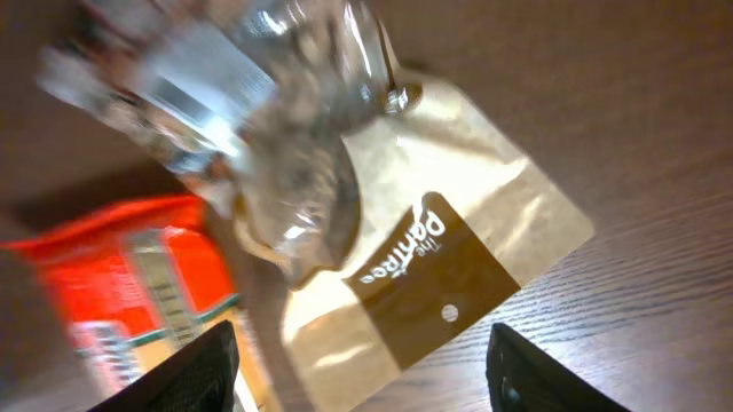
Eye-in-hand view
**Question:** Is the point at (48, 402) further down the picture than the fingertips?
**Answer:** yes

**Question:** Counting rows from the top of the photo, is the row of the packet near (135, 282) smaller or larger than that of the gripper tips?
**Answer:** smaller

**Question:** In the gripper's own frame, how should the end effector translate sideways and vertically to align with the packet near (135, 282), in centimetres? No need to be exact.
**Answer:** left by 11; down by 4

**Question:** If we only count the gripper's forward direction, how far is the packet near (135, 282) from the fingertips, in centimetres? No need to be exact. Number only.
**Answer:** 8

